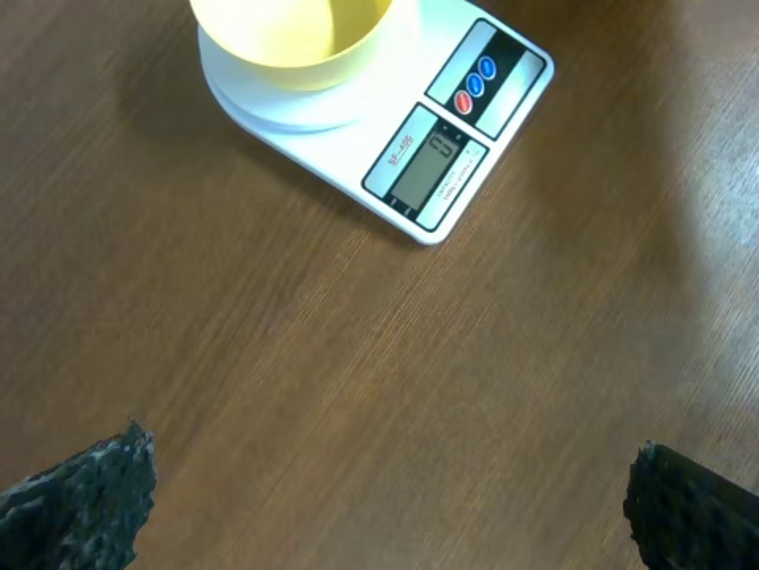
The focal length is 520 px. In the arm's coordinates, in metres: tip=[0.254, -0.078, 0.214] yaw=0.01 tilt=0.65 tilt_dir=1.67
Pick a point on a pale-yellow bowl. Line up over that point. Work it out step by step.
Pale-yellow bowl: at (305, 41)
Spot straight below the gripper: (423, 411)
Offset right in the picture ≈ -0.071 m
Offset up in the picture ≈ 0.225 m
Picture right, in the arm's axes = (cos(yaw), sin(yaw)) = (cos(0.01), sin(0.01)) = (1.000, 0.010)
Picture up, in the arm's axes = (-sin(yaw), cos(yaw)) = (-0.010, 1.000)
Move = offset right × picture right + offset up × picture up = -0.071 × (1.000, 0.010) + 0.225 × (-0.010, 1.000) = (-0.073, 0.224) m
Target = tip + move = (0.254, -0.078) + (-0.073, 0.224) = (0.181, 0.146) m
Distance to move = √((-0.073)² + 0.224²) = 0.236 m
Lined up already (within 0.02 m)? 0.236 ≥ 0.02, so no
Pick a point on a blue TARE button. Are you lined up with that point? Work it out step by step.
Blue TARE button: at (487, 68)
Spot straight below the gripper: (423, 411)
Offset right in the picture ≈ 0.043 m
Offset up in the picture ≈ 0.219 m
Picture right, in the arm's axes = (cos(yaw), sin(yaw)) = (cos(0.01), sin(0.01)) = (1.000, 0.010)
Picture up, in the arm's axes = (-sin(yaw), cos(yaw)) = (-0.010, 1.000)
Move = offset right × picture right + offset up × picture up = 0.043 × (1.000, 0.010) + 0.219 × (-0.010, 1.000) = (0.041, 0.219) m
Target = tip + move = (0.254, -0.078) + (0.041, 0.219) = (0.295, 0.141) m
Distance to move = √(0.041² + 0.219²) = 0.223 m
Lined up (within 0.02 m)? 0.223 ≥ 0.02, so no
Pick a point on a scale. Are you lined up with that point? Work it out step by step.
Scale: at (400, 135)
Spot straight below the gripper: (423, 411)
Offset right in the picture ≈ -0.013 m
Offset up in the picture ≈ 0.171 m
Picture right, in the arm's axes = (cos(yaw), sin(yaw)) = (cos(0.01), sin(0.01)) = (1.000, 0.010)
Picture up, in the arm's axes = (-sin(yaw), cos(yaw)) = (-0.010, 1.000)
Move = offset right × picture right + offset up × picture up = -0.013 × (1.000, 0.010) + 0.171 × (-0.010, 1.000) = (-0.015, 0.171) m
Target = tip + move = (0.254, -0.078) + (-0.015, 0.171) = (0.239, 0.093) m
Distance to move = √((-0.015)² + 0.171²) = 0.172 m
Lined up (within 0.02 m)? 0.172 ≥ 0.02, so no
